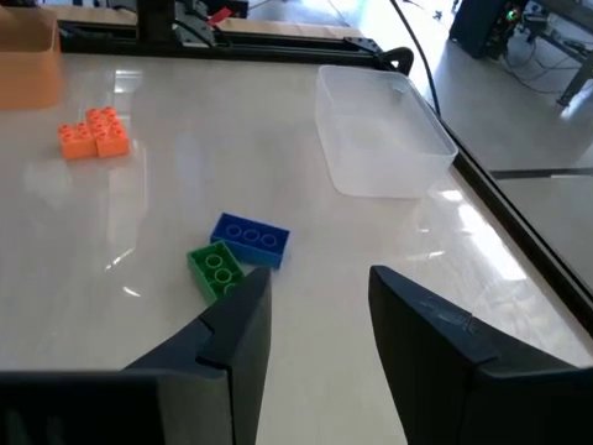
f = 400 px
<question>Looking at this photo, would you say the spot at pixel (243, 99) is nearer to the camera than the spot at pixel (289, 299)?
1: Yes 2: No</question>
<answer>2: No</answer>
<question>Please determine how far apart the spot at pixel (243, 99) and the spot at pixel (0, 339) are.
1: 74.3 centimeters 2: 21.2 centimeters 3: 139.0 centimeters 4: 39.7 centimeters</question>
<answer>4: 39.7 centimeters</answer>
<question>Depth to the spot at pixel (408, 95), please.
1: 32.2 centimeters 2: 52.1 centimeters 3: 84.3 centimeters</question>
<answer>2: 52.1 centimeters</answer>
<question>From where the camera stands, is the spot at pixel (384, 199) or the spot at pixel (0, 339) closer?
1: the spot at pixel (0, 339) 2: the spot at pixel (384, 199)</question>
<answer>1: the spot at pixel (0, 339)</answer>
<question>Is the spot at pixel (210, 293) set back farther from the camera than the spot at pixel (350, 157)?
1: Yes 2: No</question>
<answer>2: No</answer>
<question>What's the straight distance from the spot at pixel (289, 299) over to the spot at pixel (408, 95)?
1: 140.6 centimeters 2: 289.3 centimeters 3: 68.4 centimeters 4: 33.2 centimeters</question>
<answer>4: 33.2 centimeters</answer>
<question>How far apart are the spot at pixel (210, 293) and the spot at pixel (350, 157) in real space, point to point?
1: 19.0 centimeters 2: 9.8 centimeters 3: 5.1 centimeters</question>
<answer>1: 19.0 centimeters</answer>
